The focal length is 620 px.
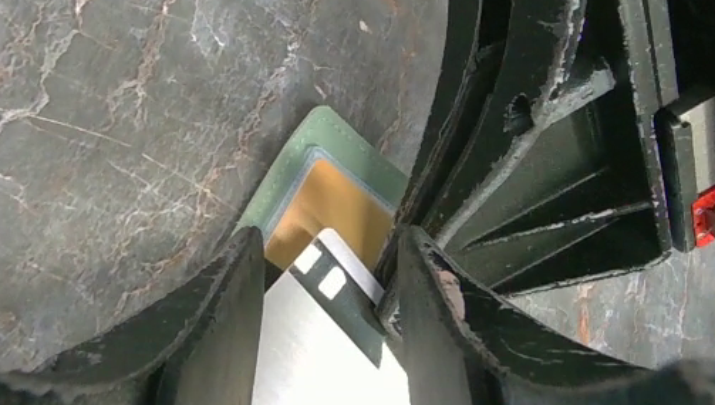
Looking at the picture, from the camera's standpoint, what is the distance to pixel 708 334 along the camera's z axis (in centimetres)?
32.9

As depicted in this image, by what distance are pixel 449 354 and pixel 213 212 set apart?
0.111m

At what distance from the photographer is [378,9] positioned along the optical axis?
0.729 ft

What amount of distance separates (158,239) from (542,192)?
10.3cm

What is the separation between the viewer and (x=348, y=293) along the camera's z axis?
0.184 meters

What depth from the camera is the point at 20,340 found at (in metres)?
0.144

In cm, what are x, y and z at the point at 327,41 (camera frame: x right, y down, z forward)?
(-1.0, -5.5, 20.6)

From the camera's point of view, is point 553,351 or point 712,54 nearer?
point 553,351

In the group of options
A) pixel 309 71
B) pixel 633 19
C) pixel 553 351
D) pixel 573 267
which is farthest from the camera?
pixel 309 71

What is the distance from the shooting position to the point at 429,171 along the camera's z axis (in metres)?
0.168

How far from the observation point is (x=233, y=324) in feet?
0.330

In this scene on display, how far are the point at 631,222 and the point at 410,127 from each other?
0.085 m

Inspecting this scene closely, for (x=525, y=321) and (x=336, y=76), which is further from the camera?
(x=336, y=76)

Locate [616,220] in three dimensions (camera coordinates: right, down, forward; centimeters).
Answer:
(7.1, 0.5, 17.2)

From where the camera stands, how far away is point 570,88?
13.0cm

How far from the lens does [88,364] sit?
70mm

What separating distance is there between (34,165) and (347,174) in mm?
93

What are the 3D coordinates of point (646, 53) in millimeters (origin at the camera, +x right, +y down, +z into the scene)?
(58, -30, 123)

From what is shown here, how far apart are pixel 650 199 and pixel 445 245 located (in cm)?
5.1

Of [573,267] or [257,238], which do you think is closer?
[257,238]

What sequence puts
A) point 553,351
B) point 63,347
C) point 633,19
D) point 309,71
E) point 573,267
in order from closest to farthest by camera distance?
point 553,351, point 633,19, point 63,347, point 573,267, point 309,71

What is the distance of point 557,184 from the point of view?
0.161m

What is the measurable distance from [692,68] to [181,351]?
0.393 ft
